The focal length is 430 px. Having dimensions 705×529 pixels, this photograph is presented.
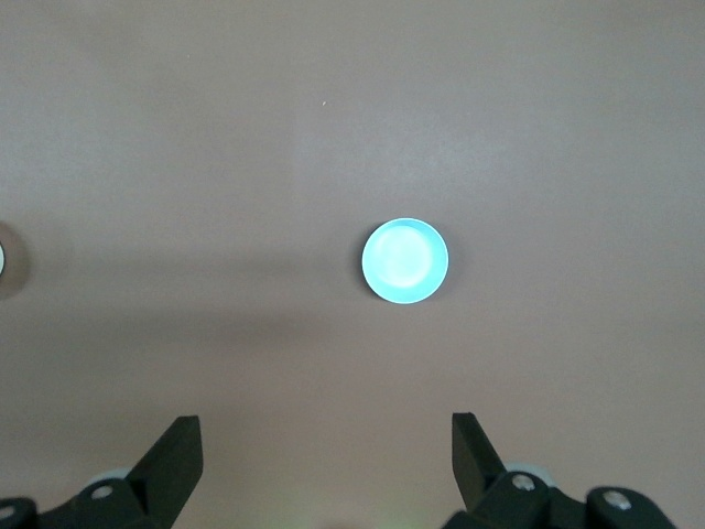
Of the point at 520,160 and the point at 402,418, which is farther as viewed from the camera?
the point at 402,418

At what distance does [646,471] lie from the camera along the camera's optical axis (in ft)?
2.29

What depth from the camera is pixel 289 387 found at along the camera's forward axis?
2.173 feet

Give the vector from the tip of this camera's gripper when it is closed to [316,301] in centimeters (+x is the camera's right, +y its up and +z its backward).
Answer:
(-4.8, 0.6, -48.6)

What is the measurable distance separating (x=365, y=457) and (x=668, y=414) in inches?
19.57

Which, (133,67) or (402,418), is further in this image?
(402,418)

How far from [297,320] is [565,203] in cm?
43.7

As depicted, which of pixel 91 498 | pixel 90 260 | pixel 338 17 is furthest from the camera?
pixel 90 260

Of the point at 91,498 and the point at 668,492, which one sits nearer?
the point at 91,498

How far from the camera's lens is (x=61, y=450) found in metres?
0.67

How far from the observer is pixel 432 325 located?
0.66 m

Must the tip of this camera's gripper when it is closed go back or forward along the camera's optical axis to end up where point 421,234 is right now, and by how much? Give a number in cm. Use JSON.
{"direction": "forward", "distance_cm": 44.6}

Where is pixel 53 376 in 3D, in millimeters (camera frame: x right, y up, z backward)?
(-466, -170, -651)

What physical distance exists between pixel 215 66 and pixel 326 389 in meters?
0.50

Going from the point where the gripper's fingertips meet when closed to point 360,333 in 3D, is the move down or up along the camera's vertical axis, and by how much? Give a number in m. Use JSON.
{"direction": "down", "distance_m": 0.043}

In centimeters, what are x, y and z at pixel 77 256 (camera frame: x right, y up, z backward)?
(-41.1, 1.5, -62.6)

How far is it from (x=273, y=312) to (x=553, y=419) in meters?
0.48

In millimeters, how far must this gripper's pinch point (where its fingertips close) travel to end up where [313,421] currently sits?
540

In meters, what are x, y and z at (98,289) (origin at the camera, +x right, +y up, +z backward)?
(-0.385, -0.035, -0.635)

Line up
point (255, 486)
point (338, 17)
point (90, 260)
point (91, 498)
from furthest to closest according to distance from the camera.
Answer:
point (255, 486) > point (90, 260) > point (338, 17) > point (91, 498)

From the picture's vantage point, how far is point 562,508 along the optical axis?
3.99 inches

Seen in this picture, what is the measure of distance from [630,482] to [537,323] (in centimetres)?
32.3

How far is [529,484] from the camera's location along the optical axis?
0.336ft

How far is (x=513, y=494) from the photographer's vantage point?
3.96 inches

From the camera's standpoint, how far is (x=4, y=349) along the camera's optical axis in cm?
64.5

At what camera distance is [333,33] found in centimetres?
58.5

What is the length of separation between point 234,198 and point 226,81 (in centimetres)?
16.3
